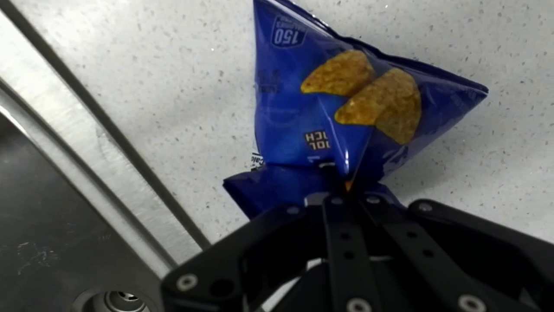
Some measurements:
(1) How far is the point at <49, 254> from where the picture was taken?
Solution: Roughly 36.7 cm from the viewpoint.
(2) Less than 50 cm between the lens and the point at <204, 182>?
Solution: yes
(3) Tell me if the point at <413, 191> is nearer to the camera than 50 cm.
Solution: yes
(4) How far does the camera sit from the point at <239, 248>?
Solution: It's roughly 9.8 cm from the lens.
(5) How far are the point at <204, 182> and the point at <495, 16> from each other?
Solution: That's roughly 21.6 cm.
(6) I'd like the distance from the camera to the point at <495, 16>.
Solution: Somewhere near 19.9 cm.
